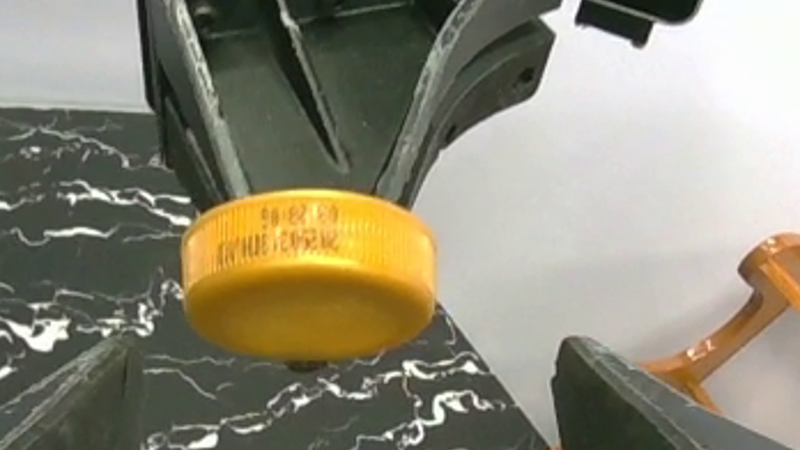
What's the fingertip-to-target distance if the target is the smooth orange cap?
roughly 27 millimetres
